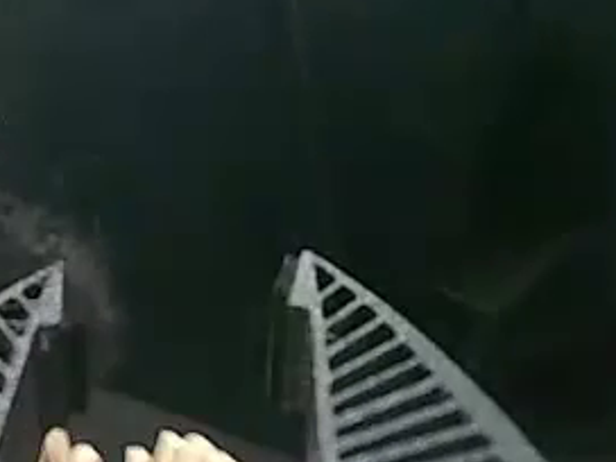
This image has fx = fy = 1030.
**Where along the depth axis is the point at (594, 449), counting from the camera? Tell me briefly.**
Estimated at 1074 millimeters.

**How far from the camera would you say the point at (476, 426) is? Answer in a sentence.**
I'd say 103 millimeters.

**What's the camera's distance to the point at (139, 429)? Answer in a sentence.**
The depth is 444 millimeters.

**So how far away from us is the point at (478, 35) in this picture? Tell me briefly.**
514 millimeters from the camera.

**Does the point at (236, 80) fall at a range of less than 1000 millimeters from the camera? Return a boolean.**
true

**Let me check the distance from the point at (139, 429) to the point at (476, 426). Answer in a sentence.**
They're about 359 millimeters apart.

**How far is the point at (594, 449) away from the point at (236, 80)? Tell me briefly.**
Close to 681 millimeters.

